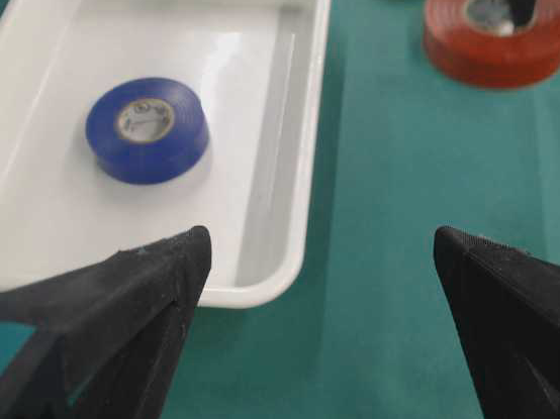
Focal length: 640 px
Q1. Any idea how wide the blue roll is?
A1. Best guess: 7.2 centimetres.

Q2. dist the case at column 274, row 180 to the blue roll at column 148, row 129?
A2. It comes to 9.0 centimetres.

